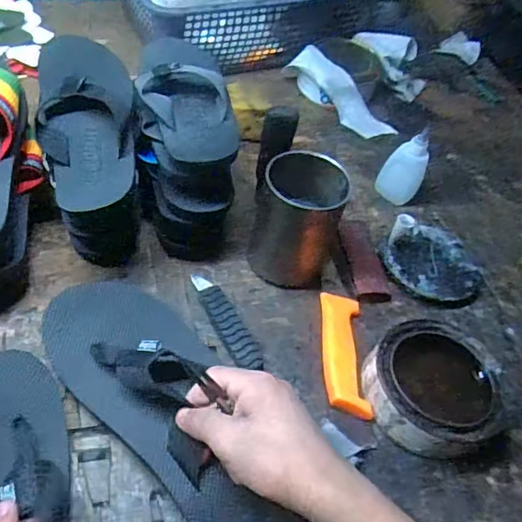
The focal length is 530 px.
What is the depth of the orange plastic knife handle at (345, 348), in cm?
47.4
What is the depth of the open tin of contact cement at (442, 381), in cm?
44.3
